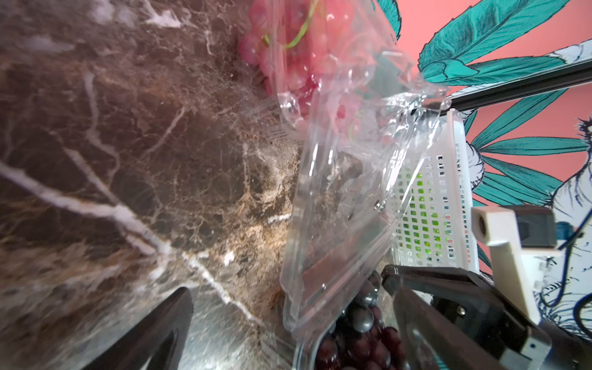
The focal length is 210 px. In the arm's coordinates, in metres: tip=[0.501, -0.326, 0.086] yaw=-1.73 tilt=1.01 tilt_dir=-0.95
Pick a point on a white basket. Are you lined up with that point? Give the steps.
White basket: at (432, 236)
Where the gripper would land if it went straight down: (221, 274)
Offset right in the picture ≈ 0.292 m
Offset up in the picture ≈ 0.007 m
Picture right, in the arm's axes = (cos(yaw), sin(yaw)) = (cos(-1.73), sin(-1.73)) = (-0.159, -0.987)
Picture up, in the arm's axes = (-sin(yaw), cos(yaw)) = (0.987, -0.159)
Move = offset right × picture right + offset up × picture up = 0.292 × (-0.159, -0.987) + 0.007 × (0.987, -0.159) = (-0.040, -0.289) m
Goal = tip + move = (0.501, -0.326) + (-0.040, -0.289) = (0.461, -0.615) m
Distance to move = √((-0.040)² + (-0.289)²) = 0.292 m
Lined up (within 0.02 m)? 0.292 ≥ 0.02, so no
